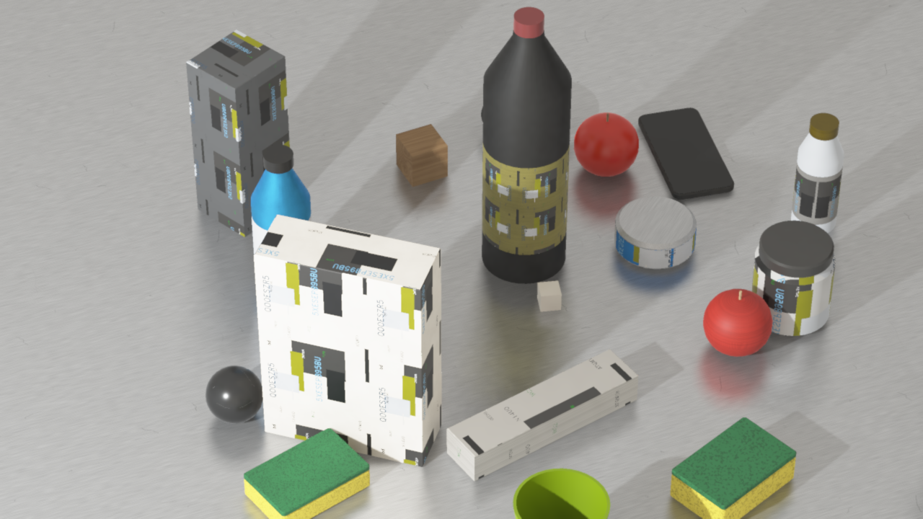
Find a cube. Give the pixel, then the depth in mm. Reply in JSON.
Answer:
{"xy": [422, 155], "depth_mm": 2954}

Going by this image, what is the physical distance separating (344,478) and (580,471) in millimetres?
232

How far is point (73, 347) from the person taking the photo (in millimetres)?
2786

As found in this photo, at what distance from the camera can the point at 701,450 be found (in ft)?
8.625

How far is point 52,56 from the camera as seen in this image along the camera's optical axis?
123.96 inches

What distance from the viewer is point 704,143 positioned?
3.021 meters

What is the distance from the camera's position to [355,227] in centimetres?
292.6

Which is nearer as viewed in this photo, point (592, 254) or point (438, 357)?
point (438, 357)

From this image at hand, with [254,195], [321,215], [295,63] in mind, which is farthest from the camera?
[295,63]

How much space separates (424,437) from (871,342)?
483mm

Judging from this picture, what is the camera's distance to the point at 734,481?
2.598m

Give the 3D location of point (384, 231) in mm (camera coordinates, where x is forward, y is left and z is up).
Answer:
(2922, 81, 30)

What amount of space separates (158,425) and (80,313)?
18.7 centimetres

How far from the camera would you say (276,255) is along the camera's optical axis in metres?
2.543

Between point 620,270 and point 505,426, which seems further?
point 620,270

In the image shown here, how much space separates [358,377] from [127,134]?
0.571 m

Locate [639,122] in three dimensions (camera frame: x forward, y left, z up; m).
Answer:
(3.049, -0.197, 0.152)

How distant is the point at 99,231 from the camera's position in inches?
115.01

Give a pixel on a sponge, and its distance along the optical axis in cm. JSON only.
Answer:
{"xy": [732, 472], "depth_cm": 260.7}
